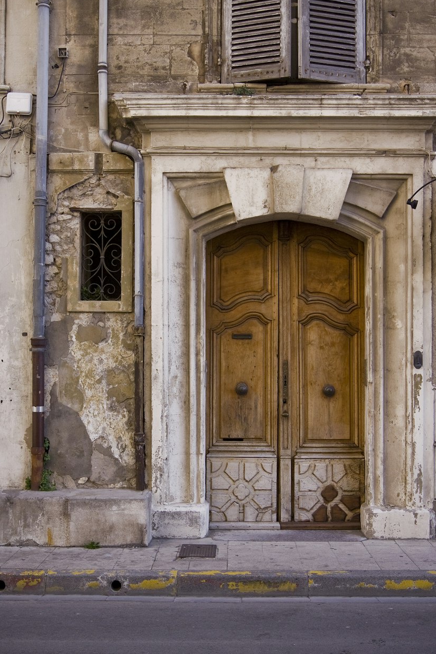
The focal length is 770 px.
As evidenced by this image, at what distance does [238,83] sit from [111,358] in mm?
3166

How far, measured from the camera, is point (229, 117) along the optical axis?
25.7 ft

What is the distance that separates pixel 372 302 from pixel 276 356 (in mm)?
1167

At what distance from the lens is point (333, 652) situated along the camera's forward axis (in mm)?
5149

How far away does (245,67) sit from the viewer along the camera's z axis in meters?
8.11

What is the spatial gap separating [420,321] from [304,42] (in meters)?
3.12

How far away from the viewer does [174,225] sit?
26.5 ft

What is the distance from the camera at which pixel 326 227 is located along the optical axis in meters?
8.46

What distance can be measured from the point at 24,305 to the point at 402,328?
3.92 m

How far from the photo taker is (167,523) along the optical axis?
7.80 m

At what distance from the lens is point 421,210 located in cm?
791

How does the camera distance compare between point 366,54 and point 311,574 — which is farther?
point 366,54

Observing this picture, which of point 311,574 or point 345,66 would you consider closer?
point 311,574

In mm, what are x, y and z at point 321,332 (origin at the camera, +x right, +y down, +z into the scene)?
(1121, 58, 8414)

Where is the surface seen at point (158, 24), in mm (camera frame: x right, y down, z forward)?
(-620, -3173, 8160)

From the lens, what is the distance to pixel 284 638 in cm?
544

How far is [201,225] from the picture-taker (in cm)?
806

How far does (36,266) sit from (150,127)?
1829mm

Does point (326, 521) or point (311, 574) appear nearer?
point (311, 574)

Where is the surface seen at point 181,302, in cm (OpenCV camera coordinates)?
(-38, -26, 804)

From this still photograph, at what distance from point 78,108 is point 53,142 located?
1.44ft
